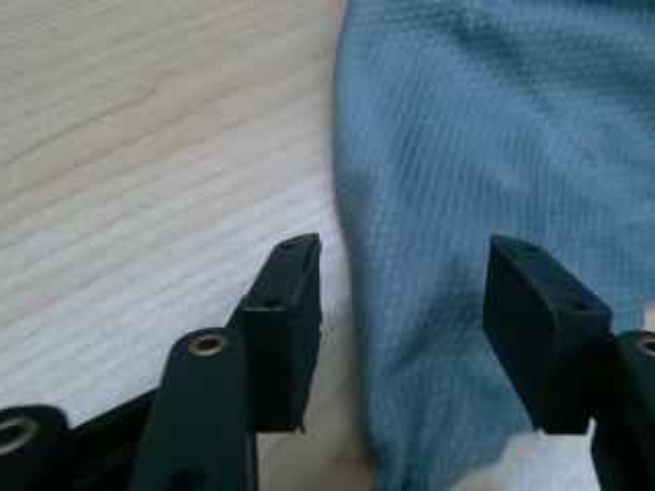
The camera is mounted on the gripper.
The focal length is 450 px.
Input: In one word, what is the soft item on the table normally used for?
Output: Cleaning
Input: Depth of the cloth at (541,131) from the viewer, in cm?
Output: Its depth is about 13.7 centimetres.
Input: So which is further, the spot at (70,31) or the spot at (146,234)?
Output: The spot at (70,31) is the farther one.
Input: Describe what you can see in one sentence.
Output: A piece of fabric with a fine grid texture lies on a light wood-grain surface, with my two gripper fingers on either side of its left edge.
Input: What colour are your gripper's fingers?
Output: My gripper's fingers are black.
Input: i need the depth for the spot at (608,19)
(Unit: cm)
Output: Looks like 15.0 centimetres.
